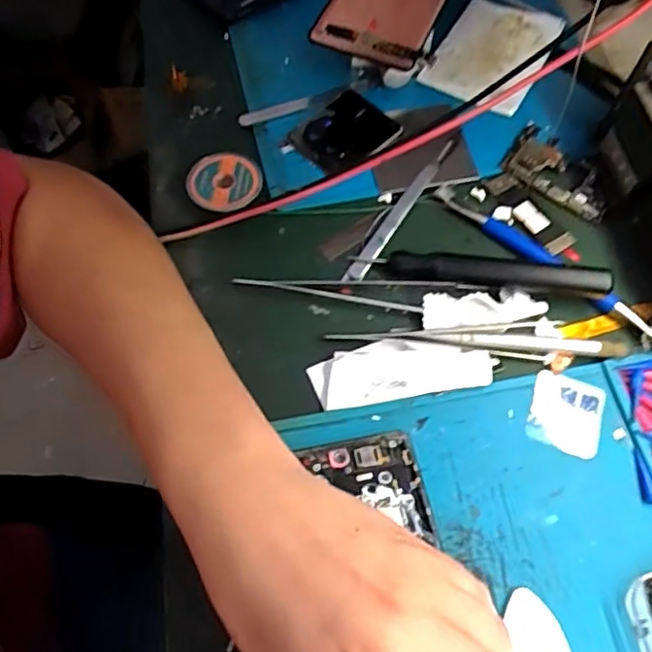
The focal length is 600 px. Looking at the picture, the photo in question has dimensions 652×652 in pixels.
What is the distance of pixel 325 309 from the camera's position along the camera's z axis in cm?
34.7

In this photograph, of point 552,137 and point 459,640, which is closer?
point 459,640

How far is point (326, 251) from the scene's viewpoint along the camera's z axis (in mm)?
363

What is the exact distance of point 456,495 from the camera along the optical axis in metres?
0.30

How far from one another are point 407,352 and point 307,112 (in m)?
0.18

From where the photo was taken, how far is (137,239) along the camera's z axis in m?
0.32

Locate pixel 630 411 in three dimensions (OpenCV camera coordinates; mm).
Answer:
(160, 45, 318)

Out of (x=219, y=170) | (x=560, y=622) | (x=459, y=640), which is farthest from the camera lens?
(x=219, y=170)

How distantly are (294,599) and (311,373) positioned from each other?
5.34 inches

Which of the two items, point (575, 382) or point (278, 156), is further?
point (278, 156)

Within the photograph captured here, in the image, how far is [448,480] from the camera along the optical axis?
1.005 feet

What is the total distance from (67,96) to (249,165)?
3.371ft

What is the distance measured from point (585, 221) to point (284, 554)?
27.5 centimetres

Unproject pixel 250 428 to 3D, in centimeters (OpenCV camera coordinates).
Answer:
(-3.2, 4.4, 25.9)

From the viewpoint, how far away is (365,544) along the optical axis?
23.4cm

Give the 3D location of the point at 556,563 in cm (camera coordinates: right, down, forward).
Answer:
(11.0, 11.4, 28.9)

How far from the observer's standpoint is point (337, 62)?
0.41 meters

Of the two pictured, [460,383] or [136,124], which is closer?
[460,383]

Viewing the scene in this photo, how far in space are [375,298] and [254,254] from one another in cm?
7.7

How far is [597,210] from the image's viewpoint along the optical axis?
37.8 centimetres

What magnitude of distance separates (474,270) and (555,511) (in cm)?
13.5

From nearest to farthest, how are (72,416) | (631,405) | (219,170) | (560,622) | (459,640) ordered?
(459,640)
(560,622)
(631,405)
(219,170)
(72,416)

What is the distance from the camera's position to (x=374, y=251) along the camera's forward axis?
36.1 centimetres
